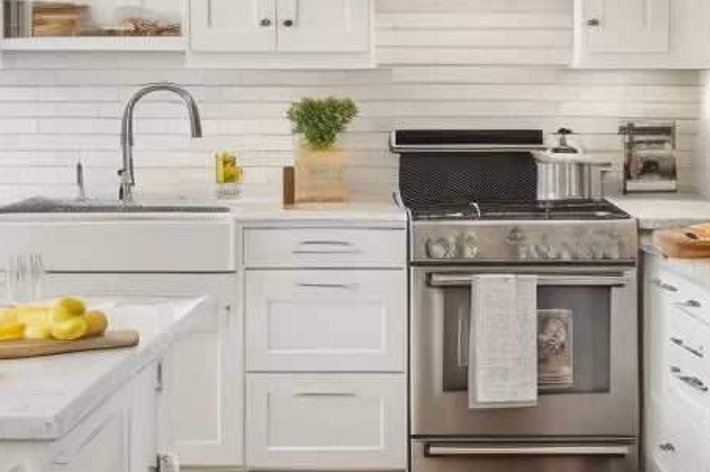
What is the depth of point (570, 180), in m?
5.125
